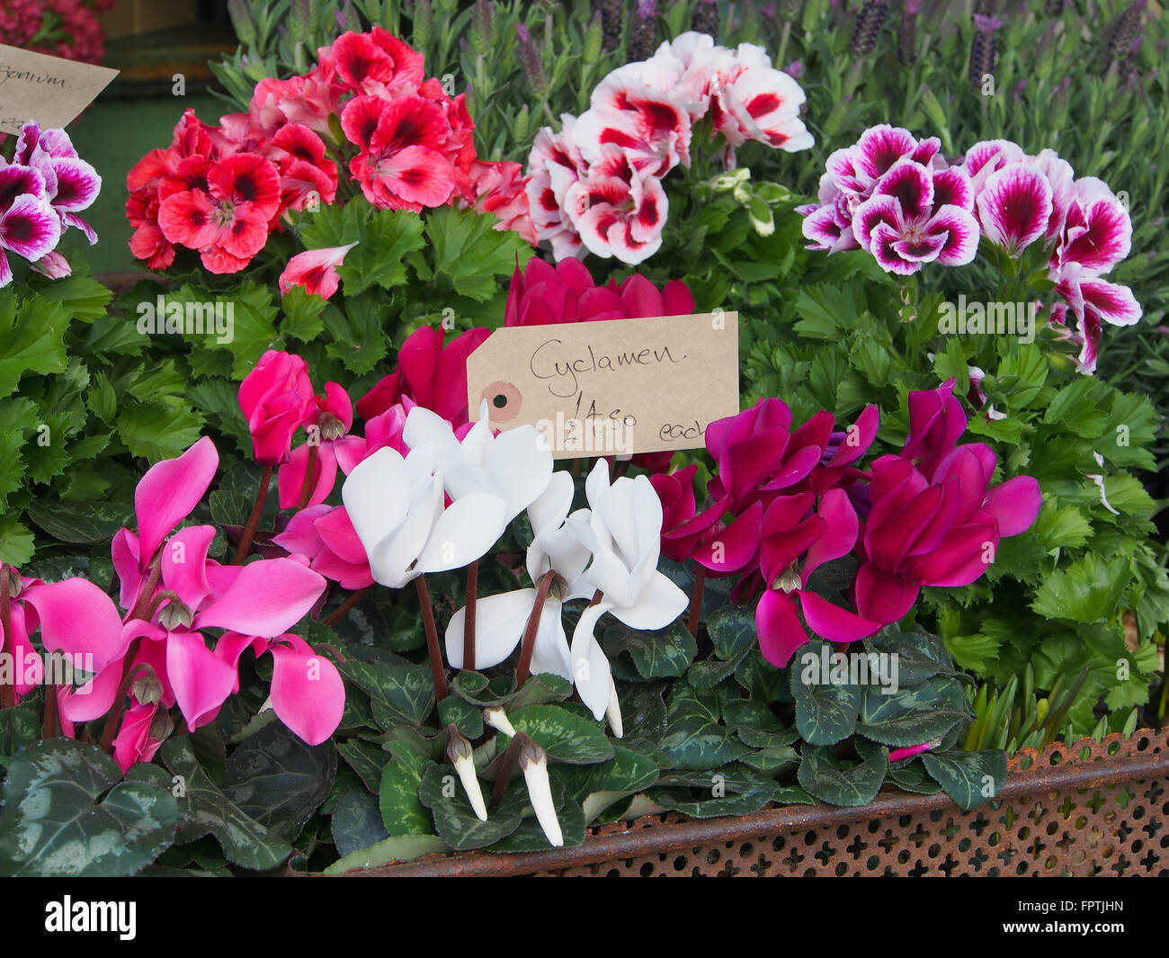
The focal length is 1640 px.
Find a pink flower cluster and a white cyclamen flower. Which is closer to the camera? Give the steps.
Pink flower cluster: at (302, 167), depth ≈ 75.3 cm
White cyclamen flower: at (416, 517), depth ≈ 51.7 cm
Comparison: 51.7 < 75.3
Answer: white cyclamen flower
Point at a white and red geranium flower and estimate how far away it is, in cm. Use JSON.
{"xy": [651, 143], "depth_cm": 77.0}
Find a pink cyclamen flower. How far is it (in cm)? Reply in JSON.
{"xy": [795, 576], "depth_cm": 56.1}
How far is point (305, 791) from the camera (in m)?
0.56
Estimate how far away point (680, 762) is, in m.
0.57
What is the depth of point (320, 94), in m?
0.76
